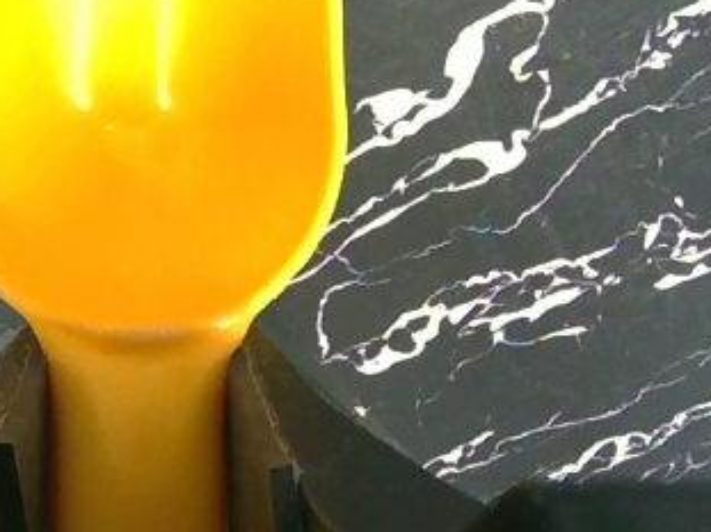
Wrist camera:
The photo places the spot at pixel <691, 206> at a depth of 411 millimeters.
Of the spot at pixel <611, 49> and the spot at pixel <21, 450>, the one nearer the lens is the spot at pixel <21, 450>.
A string stretched from the spot at pixel <691, 206> to the spot at pixel <597, 21> would measure 107 millimeters.
From the viewpoint of this photo, the spot at pixel <424, 380> is 438 millimeters away.
From the viewpoint of this photo, the spot at pixel <597, 21> is 334 millimeters away.
Measured point to point, the spot at pixel <21, 450> and the spot at pixel <664, 174> are 336 millimeters apart.
From the lens, the spot at pixel <533, 471> is about 514 millimeters away.
The distance from the camera to the spot at pixel <664, 174> is 394 millimeters.
